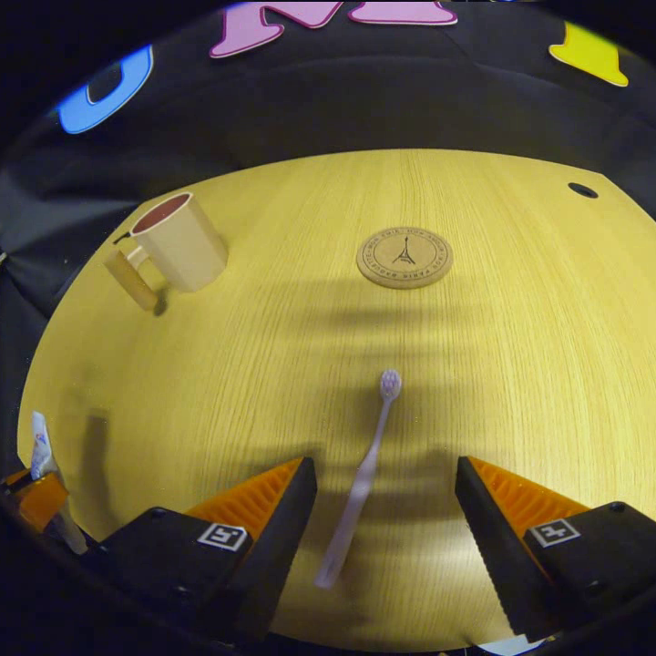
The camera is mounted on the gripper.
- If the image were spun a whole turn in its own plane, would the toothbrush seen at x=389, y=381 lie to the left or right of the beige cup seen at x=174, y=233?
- right
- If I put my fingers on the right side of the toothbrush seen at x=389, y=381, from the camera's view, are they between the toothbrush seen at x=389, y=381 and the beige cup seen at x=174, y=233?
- no
